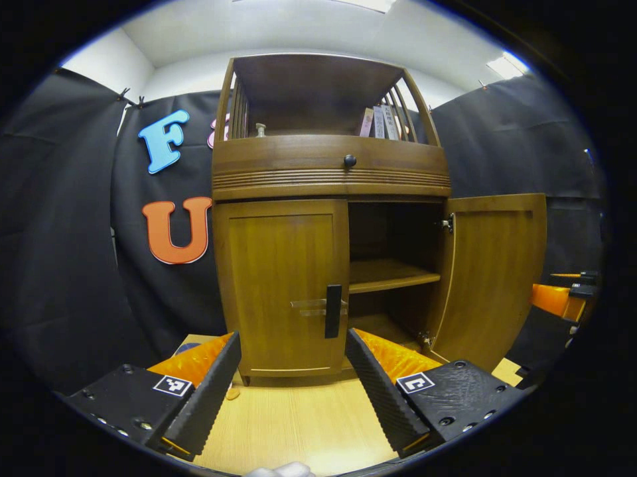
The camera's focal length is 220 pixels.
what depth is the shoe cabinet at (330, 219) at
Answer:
39.1 cm
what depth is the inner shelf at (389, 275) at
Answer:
48.9 cm
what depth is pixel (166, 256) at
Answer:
69.5 cm
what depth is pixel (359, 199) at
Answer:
40.1 cm
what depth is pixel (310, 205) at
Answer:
38.5 cm
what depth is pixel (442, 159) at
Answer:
41.9 cm
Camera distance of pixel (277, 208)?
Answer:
37.8 cm
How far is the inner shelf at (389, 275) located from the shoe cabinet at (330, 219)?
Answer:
23.0 cm
